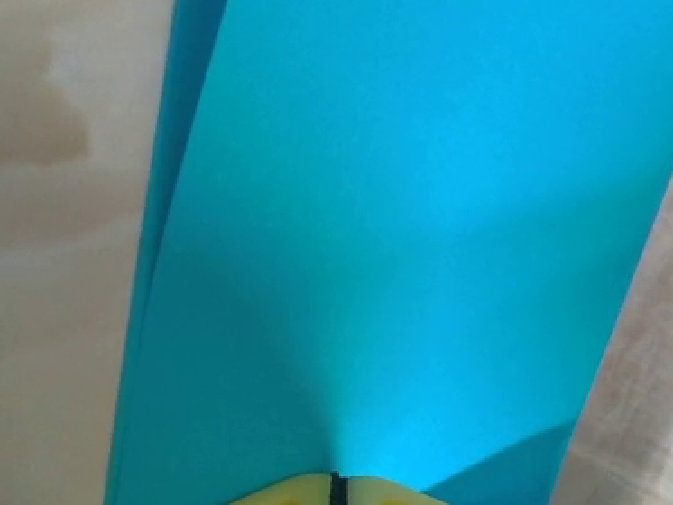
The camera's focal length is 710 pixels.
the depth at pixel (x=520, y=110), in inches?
Approximately 4.0 in.
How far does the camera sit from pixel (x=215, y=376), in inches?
I'd estimate 2.9 in.
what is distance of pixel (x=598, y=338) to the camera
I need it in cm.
It's roughly 14.5 cm from the lens.
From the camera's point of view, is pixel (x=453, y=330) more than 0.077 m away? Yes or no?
Yes.
